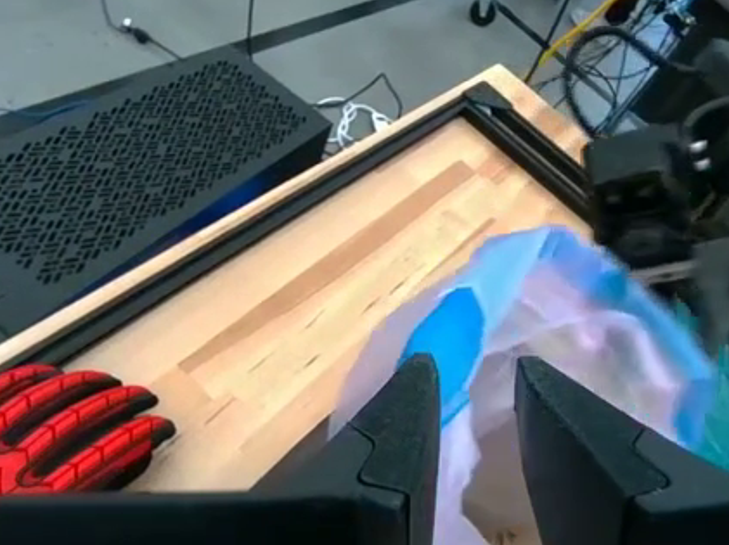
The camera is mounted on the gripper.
[request] Which way to the red glove located at (14, 436) from the tool tip, left or right?
[reply] Left.
[request] how much further forward from the fingertips to the red glove located at (14, 436)
Answer in centimeters. No need to be exact.
[reply] About 20 cm.
